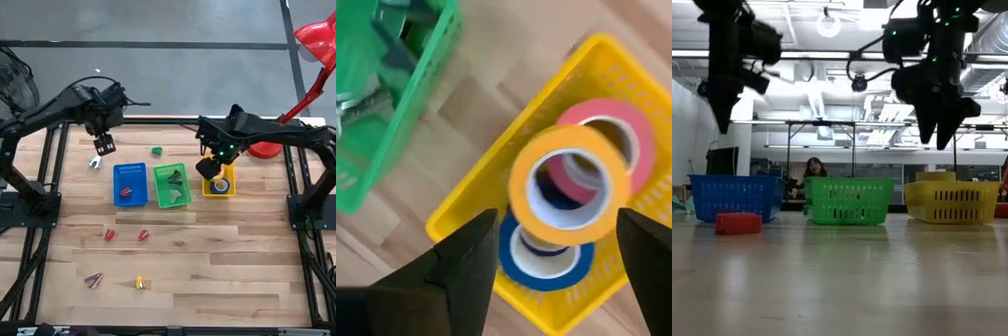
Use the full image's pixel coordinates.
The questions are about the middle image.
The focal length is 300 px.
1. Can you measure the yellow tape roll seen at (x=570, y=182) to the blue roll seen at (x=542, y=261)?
62 mm
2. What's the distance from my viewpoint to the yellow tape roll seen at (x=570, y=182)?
171 mm
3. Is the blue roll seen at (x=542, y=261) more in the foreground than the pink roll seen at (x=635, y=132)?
no
